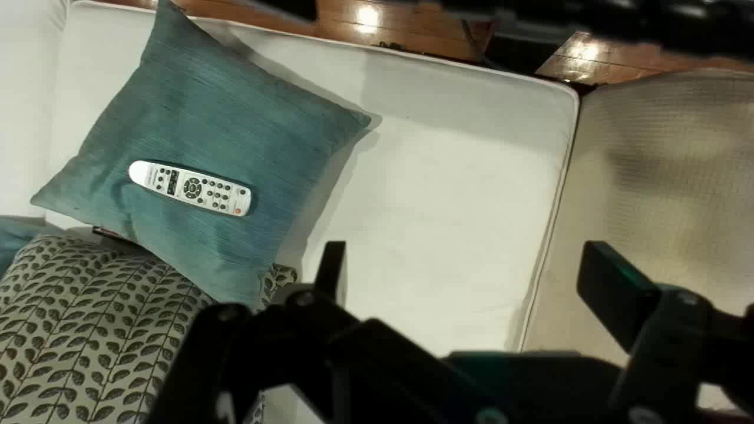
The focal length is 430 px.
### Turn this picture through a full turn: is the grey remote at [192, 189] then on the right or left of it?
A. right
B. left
B

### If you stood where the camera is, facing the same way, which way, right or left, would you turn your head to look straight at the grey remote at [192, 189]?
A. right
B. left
B

